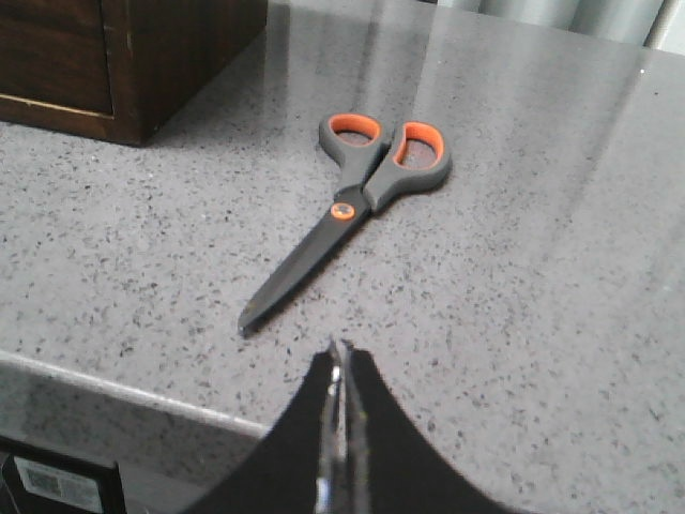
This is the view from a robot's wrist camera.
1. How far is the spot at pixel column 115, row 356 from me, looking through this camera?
16.7 centimeters
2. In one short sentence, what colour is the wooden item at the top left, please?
The wooden item is dark brown.
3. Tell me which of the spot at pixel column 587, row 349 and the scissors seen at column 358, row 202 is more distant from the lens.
the scissors seen at column 358, row 202
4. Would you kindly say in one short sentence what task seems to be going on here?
The gripper seems to be approaching the scissors, perhaps to pick them up.
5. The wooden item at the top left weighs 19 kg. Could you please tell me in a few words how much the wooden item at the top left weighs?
It weighs 19 kg.
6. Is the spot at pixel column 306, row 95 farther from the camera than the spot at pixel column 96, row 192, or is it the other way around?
the spot at pixel column 306, row 95
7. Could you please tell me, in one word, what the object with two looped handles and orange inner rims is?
Scissors
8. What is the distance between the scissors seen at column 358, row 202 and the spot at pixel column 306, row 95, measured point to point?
14.4 centimeters
